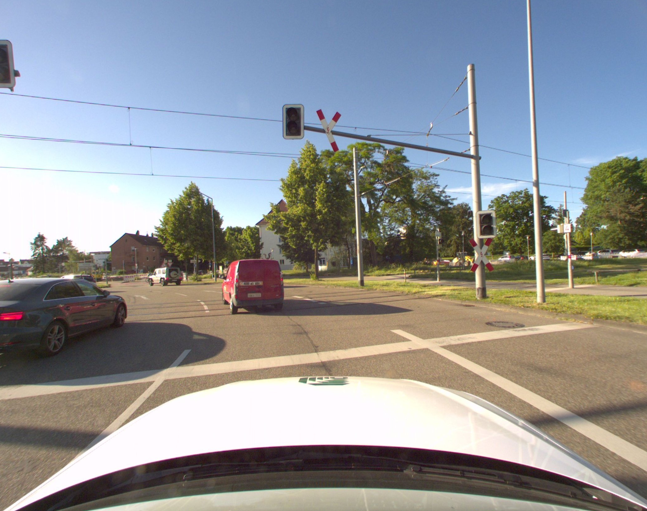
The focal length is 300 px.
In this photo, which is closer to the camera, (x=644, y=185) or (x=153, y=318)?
(x=153, y=318)

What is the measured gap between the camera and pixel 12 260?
115 ft

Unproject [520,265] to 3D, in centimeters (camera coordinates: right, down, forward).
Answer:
(1850, 92, 2840)

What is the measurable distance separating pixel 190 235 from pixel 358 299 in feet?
92.5

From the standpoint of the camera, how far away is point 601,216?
71.9 metres

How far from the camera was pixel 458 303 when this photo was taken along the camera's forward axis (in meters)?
10.5

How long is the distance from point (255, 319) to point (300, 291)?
8563mm

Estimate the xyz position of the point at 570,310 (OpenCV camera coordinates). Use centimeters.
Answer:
(635, 139, 778)

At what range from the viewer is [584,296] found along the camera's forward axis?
9958mm

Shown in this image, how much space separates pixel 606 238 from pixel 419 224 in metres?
53.7

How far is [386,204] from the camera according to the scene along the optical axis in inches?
1443

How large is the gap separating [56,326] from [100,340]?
1.11 m

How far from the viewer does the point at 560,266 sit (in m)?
27.9

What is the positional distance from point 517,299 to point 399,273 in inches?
785

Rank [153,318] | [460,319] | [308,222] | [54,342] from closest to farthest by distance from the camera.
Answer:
[54,342]
[460,319]
[153,318]
[308,222]

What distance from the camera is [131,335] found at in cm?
679

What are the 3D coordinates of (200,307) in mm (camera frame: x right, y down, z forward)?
(-4790, 1978, 11572)

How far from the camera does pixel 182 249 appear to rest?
3940 centimetres

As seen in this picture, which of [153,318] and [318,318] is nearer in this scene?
[318,318]

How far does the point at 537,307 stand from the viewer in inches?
331

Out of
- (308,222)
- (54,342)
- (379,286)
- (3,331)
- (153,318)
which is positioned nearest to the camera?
(3,331)

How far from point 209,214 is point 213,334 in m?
33.6

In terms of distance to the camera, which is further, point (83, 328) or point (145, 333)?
point (145, 333)
